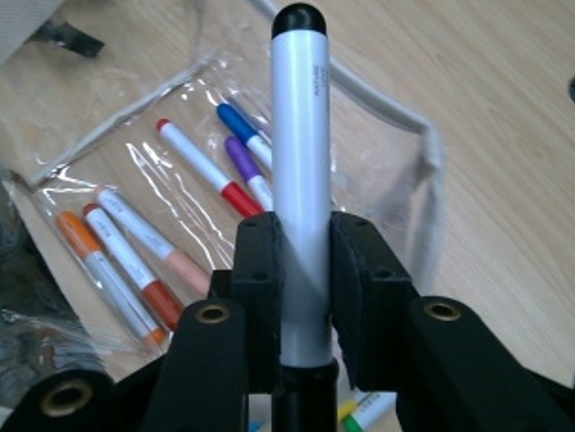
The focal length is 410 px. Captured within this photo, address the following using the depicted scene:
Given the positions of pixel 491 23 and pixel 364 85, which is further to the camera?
pixel 491 23

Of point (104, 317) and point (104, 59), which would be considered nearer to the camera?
point (104, 317)

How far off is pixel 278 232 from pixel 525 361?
0.316 m

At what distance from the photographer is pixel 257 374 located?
7.8 centimetres

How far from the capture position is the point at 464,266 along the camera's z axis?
0.352 m

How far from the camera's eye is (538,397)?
2.07 inches

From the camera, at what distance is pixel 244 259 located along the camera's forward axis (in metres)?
0.083

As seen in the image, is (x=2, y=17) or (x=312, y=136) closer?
(x=312, y=136)

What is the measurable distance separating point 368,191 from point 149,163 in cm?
19.6

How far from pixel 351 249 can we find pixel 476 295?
0.983ft

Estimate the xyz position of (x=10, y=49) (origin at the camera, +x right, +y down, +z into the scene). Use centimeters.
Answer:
(-15.8, -9.5, 22.4)

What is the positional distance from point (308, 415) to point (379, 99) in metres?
0.108

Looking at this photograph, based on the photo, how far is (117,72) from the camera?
39.0cm

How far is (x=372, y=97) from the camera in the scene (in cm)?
15.1

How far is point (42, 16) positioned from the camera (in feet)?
0.779

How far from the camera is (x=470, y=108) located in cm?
40.4

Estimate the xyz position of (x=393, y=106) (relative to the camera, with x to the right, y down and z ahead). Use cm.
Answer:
(3.8, -3.9, 14.9)

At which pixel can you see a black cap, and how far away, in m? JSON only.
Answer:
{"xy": [300, 19], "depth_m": 0.110}
